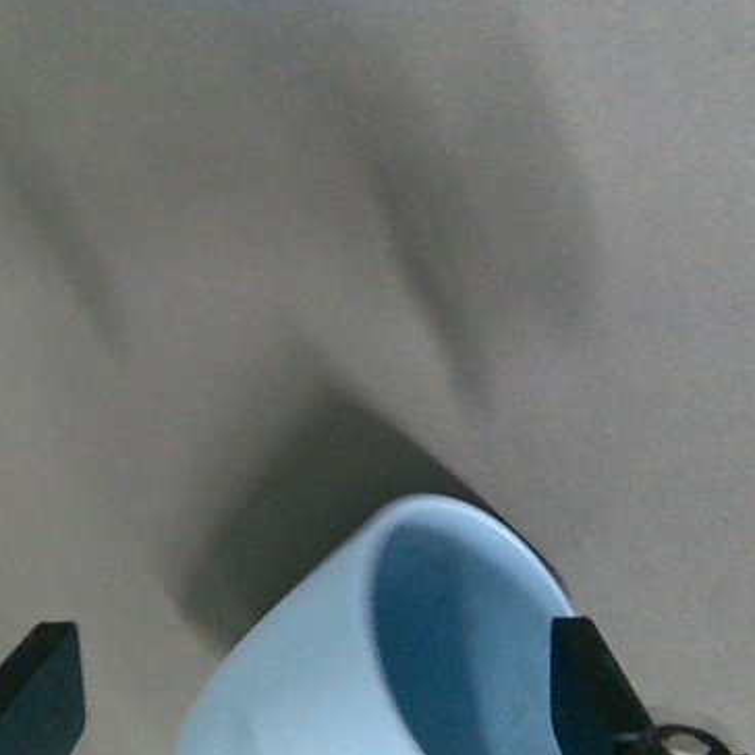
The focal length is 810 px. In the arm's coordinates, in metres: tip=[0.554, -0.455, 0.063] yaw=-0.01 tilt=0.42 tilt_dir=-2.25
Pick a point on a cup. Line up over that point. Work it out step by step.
Cup: at (364, 712)
Where the gripper would land: (326, 655)
Offset right in the image ~ 0.011 m
Offset up in the image ~ -0.005 m
Image right, in the arm's axes = (cos(yaw), sin(yaw)) = (cos(-0.01), sin(-0.01)) = (1.000, -0.010)
Image up, in the arm's axes = (-sin(yaw), cos(yaw)) = (0.010, 1.000)
Move = offset right * image right + offset up * image up = 0.011 * (1.000, -0.010) + (-0.005) * (0.010, 1.000) = (0.011, -0.005) m
New position = tip + move = (0.554, -0.455) + (0.011, -0.005) = (0.565, -0.460) m
Length of the move = sqrt(0.011**2 + (-0.005)**2) = 0.012 m
Lined up already (within 0.02 m)? 0.012 < 0.02, so yes
